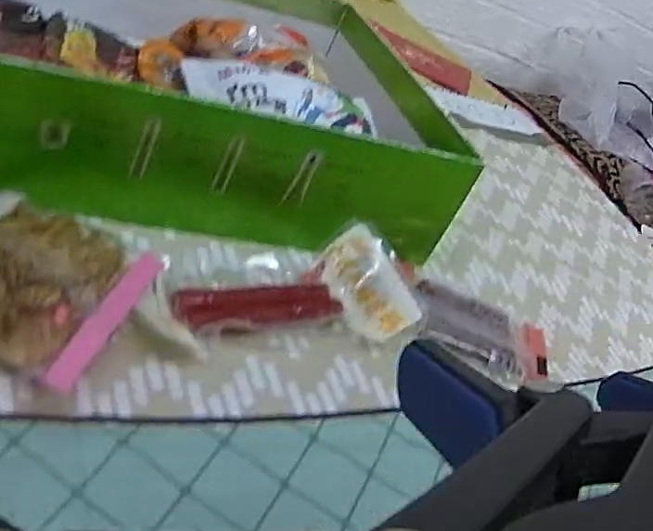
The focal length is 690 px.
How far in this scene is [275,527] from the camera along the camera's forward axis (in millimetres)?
217

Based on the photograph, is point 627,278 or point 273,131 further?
point 627,278

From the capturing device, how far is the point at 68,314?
213mm

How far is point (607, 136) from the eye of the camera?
3.300 feet

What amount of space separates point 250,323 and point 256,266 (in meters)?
0.04

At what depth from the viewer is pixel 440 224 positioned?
356mm

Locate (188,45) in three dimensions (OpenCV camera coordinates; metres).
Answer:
(-0.080, -0.131, 0.391)

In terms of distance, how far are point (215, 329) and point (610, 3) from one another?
1.12 meters

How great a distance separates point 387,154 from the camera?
31.1cm

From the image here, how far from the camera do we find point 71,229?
23.7 centimetres

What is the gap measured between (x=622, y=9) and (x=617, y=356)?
97.0 centimetres

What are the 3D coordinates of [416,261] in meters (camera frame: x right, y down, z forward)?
(0.049, -0.002, 0.371)

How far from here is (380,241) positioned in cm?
31.5

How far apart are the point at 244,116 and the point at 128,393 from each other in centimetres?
11.9

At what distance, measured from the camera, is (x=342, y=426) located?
0.866 feet

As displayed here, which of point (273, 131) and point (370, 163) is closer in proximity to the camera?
point (273, 131)

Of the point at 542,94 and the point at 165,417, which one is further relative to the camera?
the point at 542,94
